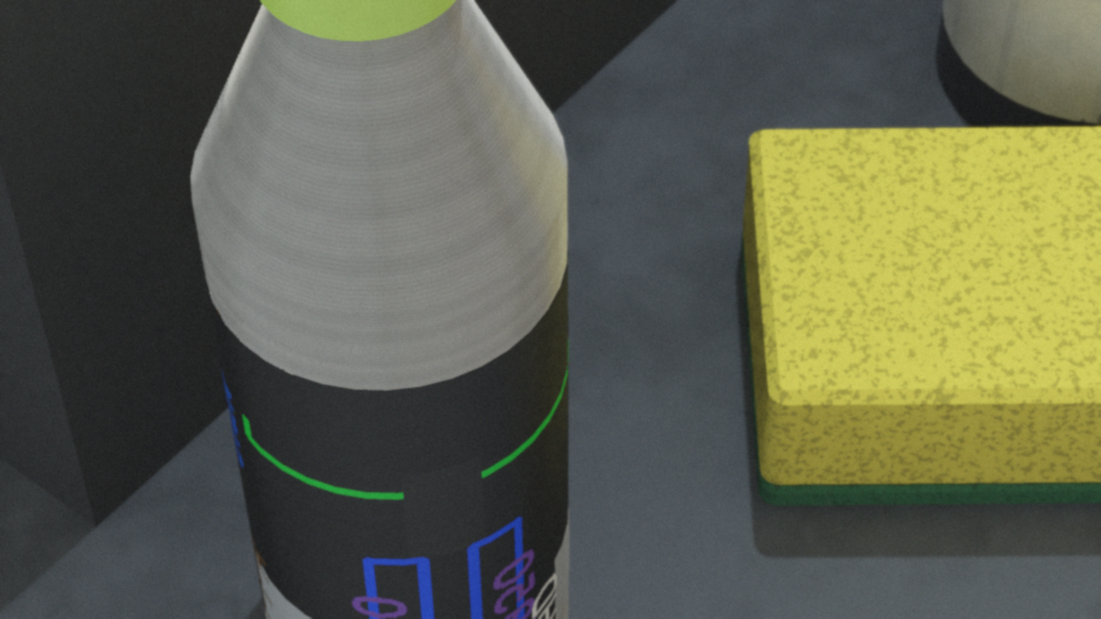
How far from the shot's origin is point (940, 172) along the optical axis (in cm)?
48.3

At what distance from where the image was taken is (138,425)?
46.7 centimetres

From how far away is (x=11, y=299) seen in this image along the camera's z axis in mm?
427

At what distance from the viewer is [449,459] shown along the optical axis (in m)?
0.376

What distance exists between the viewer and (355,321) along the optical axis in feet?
1.143

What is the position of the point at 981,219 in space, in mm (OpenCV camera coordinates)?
(83, -17, 475)

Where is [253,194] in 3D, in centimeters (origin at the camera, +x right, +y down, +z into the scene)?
(-4.2, -1.6, 34.5)

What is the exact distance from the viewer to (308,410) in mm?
368

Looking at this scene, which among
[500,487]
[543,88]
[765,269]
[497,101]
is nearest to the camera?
[497,101]

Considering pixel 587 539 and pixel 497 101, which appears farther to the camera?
pixel 587 539

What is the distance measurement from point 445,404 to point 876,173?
14.8cm

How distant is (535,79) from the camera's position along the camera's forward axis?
528 millimetres

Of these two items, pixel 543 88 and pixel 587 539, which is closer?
pixel 587 539

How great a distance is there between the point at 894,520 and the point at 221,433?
133mm

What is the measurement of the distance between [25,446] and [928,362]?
0.172m

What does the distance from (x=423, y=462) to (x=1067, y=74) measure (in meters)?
0.199

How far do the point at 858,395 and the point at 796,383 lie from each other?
1.1 cm

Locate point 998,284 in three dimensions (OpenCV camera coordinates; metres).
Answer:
(0.085, -0.005, 0.465)

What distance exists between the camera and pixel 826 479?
467mm

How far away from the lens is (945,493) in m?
0.471

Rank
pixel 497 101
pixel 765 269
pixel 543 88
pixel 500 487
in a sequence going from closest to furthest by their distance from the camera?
1. pixel 497 101
2. pixel 500 487
3. pixel 765 269
4. pixel 543 88

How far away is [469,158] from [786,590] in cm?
15.3
